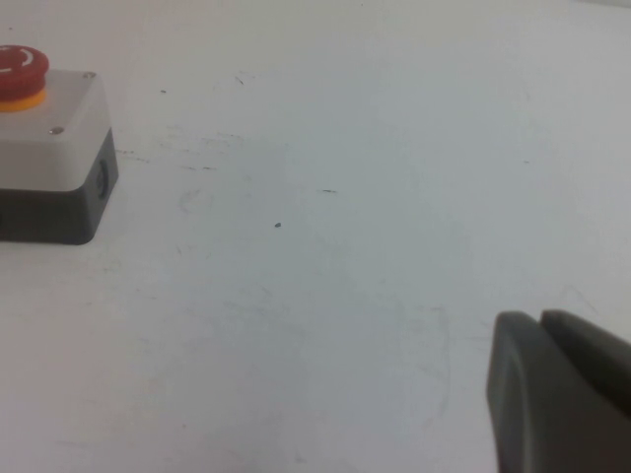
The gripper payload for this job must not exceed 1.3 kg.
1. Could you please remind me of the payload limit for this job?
1.3 kg
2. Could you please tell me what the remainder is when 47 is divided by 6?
The remainder is 5, because 6 times 7 is 42 and 47 minus 42 is 5.
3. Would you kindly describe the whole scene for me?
A worn, pale surface fills most of the view. A grey and black box with a red button on top sits at the upper left, partly cut off by the edge of the photo. Dark gripper fingers reach in at the lower right.
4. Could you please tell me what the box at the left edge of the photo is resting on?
The box is resting on a pale, scuffed flat surface that looks like a tabletop.
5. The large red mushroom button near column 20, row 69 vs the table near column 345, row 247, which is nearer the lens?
The large red mushroom button
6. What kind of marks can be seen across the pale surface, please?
Dark scuffs and scratches
